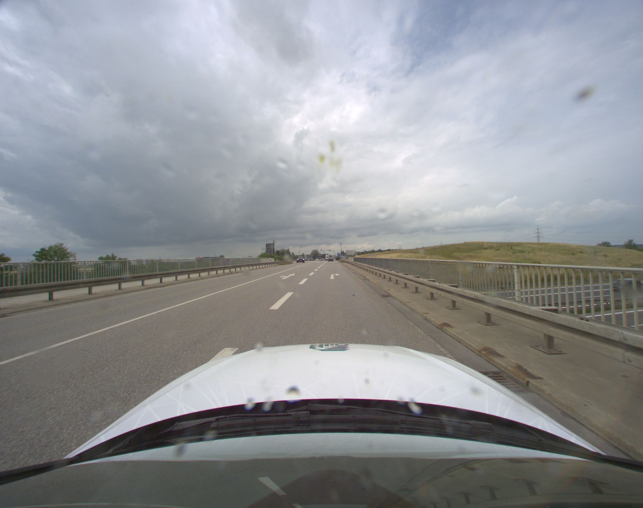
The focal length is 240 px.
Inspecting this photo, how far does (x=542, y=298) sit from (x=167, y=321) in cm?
804

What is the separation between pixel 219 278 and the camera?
58.6 ft

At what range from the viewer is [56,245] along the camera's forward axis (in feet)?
119

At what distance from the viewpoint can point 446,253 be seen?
74.1m

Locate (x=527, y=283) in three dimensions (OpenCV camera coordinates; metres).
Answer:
(4.04, 0.62, 4.82)

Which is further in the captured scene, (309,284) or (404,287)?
(309,284)

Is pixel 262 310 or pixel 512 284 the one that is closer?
pixel 512 284

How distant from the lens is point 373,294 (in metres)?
9.40

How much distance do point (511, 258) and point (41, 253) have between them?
96.4m

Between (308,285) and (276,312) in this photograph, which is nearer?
(276,312)

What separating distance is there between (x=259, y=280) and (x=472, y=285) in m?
12.5

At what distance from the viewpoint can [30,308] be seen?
24.6ft

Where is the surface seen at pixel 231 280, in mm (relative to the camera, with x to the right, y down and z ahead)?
(-6263, 1850, 15937)

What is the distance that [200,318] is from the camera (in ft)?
19.7

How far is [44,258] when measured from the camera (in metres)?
32.7

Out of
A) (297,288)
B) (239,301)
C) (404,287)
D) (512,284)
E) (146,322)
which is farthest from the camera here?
(297,288)

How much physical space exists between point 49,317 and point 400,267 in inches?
550

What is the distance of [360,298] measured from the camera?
8.48 meters

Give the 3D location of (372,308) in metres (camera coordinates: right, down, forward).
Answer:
(1.34, 1.59, 6.88)

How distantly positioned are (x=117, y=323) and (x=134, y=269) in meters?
11.9

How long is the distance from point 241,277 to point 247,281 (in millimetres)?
2573

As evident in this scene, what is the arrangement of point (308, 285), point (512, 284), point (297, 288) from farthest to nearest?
point (308, 285), point (297, 288), point (512, 284)

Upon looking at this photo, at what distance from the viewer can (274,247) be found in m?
62.1
